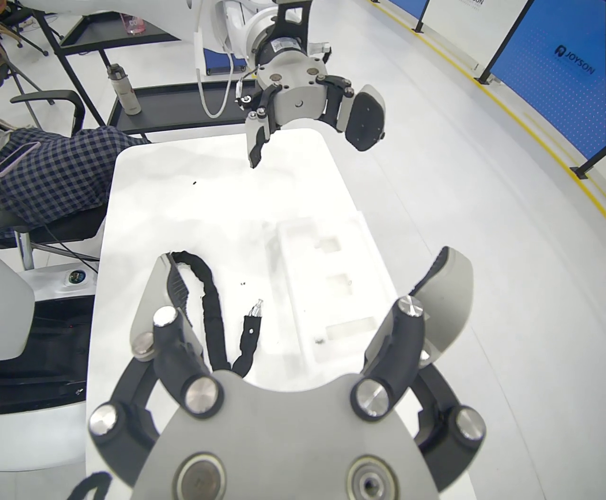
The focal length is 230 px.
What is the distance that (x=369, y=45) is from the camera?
98.03 inches

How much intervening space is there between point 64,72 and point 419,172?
3.23m

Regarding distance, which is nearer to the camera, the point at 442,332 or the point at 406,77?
the point at 442,332

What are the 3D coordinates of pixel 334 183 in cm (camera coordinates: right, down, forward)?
(10.4, -14.9, 61.1)

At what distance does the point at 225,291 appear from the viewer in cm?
46.0

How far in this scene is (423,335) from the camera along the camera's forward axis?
0.07 meters

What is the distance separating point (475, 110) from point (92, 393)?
3.08 m

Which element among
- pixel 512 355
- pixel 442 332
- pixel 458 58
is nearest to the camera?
pixel 442 332

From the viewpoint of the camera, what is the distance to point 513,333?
1045mm

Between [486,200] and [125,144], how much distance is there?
6.520 ft

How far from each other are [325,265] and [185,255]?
0.29 m

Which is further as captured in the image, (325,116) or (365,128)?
(325,116)

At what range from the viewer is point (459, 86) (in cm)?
223.9

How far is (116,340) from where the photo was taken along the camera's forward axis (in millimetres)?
398

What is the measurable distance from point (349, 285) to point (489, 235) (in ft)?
4.63

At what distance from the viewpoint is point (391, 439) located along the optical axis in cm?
5.2

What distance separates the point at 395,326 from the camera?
0.07 m

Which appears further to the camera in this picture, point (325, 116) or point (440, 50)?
point (440, 50)

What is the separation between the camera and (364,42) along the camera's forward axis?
2.52 m

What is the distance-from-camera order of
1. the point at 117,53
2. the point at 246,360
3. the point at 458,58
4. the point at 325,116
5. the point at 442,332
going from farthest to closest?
the point at 458,58 → the point at 117,53 → the point at 246,360 → the point at 325,116 → the point at 442,332

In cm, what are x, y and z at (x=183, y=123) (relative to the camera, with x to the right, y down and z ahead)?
(-50.4, -51.7, 99.8)

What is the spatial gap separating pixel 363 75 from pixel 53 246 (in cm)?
263.7

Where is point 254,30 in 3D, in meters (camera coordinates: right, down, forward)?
(-0.046, -0.240, 0.248)
